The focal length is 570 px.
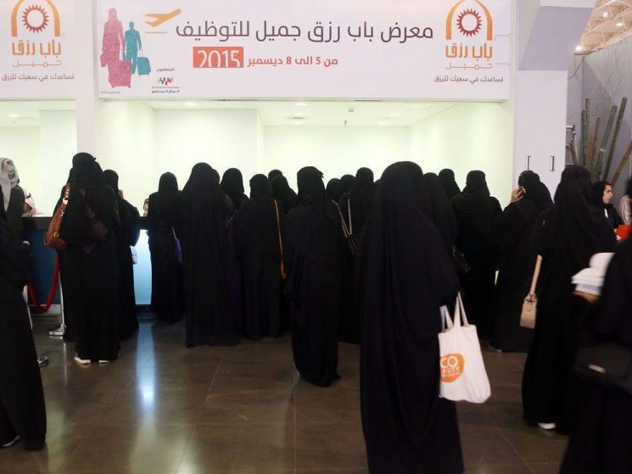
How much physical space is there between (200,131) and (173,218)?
4.24 meters

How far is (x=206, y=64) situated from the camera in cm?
625

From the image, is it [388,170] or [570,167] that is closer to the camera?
[388,170]

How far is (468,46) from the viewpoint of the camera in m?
6.37

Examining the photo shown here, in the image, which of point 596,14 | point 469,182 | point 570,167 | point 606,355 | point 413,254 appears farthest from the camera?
point 596,14

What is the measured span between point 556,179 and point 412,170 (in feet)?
14.8

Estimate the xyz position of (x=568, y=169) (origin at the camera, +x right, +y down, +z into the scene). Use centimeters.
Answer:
(146, -39, 328)

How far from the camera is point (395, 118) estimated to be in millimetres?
10272

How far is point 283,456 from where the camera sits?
3137mm

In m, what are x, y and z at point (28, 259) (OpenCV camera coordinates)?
(-1.62, 0.13, 3.19)

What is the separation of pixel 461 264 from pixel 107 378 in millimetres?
3054

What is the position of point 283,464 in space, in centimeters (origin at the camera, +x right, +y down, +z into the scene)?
(-17, 123, 305)

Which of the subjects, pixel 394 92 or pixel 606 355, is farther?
pixel 394 92

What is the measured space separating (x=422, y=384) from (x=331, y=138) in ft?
30.8

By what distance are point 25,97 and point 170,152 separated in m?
3.56

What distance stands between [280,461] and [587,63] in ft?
34.6

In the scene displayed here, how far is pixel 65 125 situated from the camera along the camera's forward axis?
9.66 m

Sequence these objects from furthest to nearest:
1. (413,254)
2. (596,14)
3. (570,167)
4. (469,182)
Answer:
(596,14)
(469,182)
(570,167)
(413,254)

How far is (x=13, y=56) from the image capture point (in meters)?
6.24

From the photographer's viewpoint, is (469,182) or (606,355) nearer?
(606,355)

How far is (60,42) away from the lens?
20.5ft

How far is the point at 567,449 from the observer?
2095 millimetres

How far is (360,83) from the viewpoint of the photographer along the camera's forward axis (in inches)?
250
